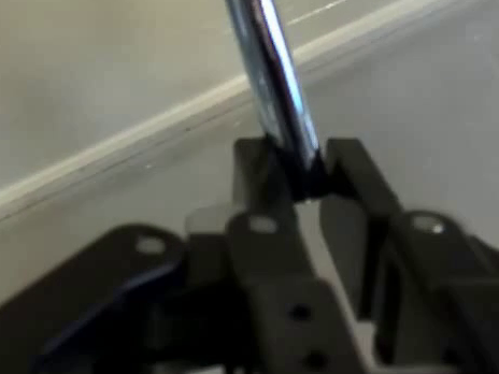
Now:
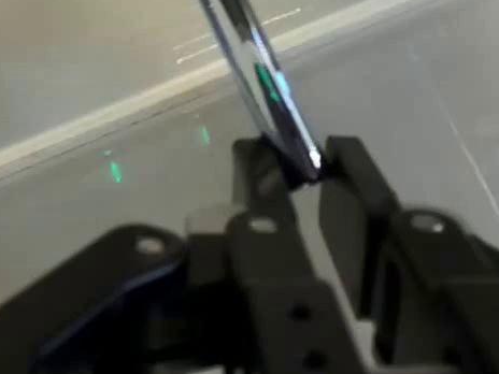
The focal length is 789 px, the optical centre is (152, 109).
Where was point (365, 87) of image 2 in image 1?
[435, 78]
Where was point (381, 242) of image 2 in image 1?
on the gripper
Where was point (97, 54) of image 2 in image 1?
[143, 57]
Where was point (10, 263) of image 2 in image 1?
hidden
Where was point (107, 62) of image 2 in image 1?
[154, 66]
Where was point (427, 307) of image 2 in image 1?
on the gripper
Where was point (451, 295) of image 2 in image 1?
on the gripper
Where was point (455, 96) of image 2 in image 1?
out of view
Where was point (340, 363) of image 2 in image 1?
on the gripper
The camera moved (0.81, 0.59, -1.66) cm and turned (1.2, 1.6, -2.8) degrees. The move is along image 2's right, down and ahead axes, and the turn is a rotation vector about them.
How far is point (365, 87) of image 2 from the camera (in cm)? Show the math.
In image 1: (435, 78)
Lens distortion: small
With the camera's turn undone = (435, 78) rotated by (-1.2, -1.6, 2.8) degrees = (411, 108)
Disparity in x = 411 - 365 = 46 px
Pixels from centre = 411 - 152 = 259 px
Depth = (focal length * move right - pixels from centre * move ahead) / disparity = (789 * 0.81 - 259 * (-1.66)) / 46 = (639.09 - (-429.94)) / 46 = 1069.03 / 46 = 23.2 cm
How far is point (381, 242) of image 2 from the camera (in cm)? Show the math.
In image 1: it moves with the camera, so can't triangulate
Estimated depth ~ 12.9 cm
